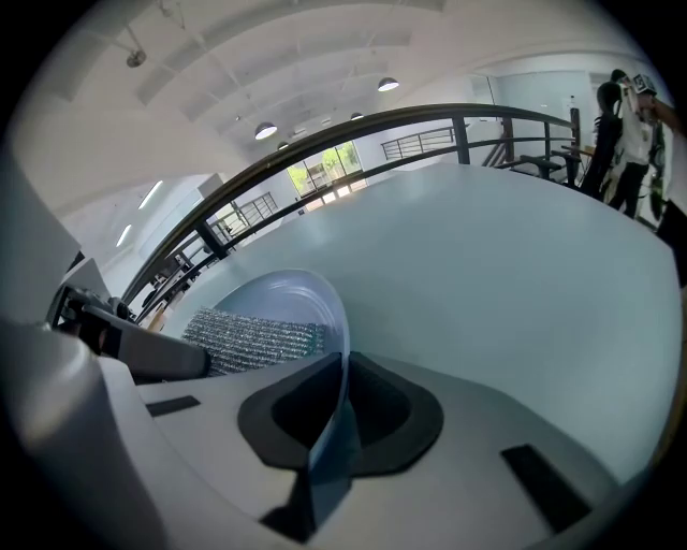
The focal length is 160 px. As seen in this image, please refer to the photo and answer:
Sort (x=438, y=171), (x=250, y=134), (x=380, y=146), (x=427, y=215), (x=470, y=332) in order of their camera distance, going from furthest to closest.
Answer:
1. (x=380, y=146)
2. (x=250, y=134)
3. (x=438, y=171)
4. (x=427, y=215)
5. (x=470, y=332)

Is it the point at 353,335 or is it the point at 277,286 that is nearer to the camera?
the point at 353,335

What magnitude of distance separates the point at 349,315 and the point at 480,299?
133 millimetres

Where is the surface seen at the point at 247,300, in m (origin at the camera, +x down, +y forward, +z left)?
(0.037, 0.209, 0.141)

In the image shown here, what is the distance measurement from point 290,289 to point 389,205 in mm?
306

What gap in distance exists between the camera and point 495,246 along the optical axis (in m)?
0.162

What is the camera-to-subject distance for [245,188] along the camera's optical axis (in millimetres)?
586

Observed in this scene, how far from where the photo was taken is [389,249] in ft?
0.772

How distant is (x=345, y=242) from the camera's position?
0.303 metres

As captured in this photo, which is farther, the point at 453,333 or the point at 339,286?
the point at 339,286

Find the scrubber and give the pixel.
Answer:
(251, 337)

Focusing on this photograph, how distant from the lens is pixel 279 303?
199 millimetres

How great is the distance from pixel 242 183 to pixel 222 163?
4954mm

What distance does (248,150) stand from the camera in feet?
14.054

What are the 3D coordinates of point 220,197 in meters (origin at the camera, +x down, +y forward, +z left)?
(-0.334, 0.562, 0.546)

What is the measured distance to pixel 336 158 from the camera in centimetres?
561.8

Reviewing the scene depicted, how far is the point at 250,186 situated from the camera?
58.9cm

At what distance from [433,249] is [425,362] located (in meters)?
0.146
